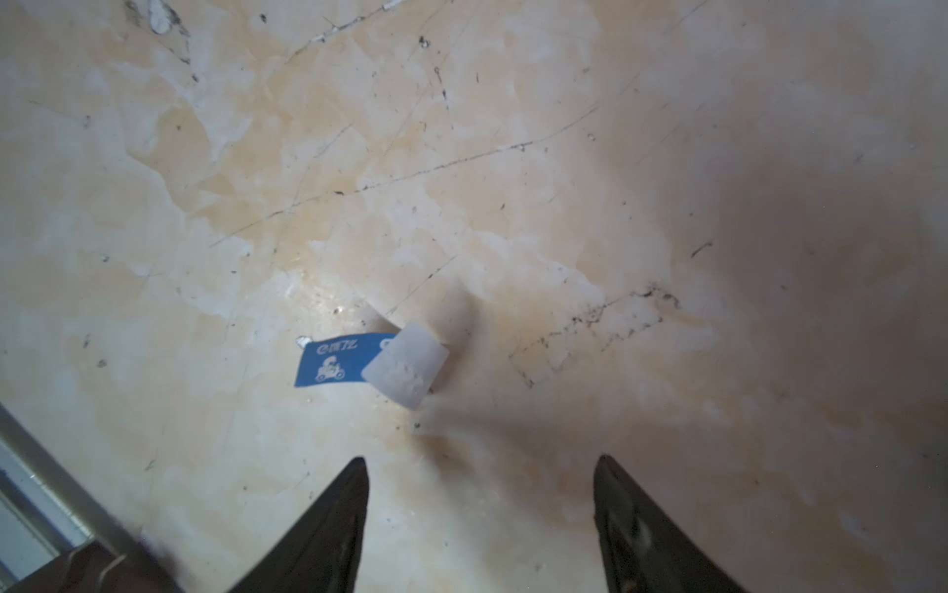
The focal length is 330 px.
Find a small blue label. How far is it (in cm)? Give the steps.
Position in the image: (334, 361)
Edges: (342, 336), (346, 381)
Size in the image = √((346 - 342)² + (381 - 336)²) = 45 px
Actual size ≈ 1.4 cm
Distance from the camera = focal length · actual size / size in the image = 330 · 1.4 / 45 = 10.3 cm
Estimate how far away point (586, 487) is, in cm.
11.8
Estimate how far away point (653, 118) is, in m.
0.111
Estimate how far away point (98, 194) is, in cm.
12.9
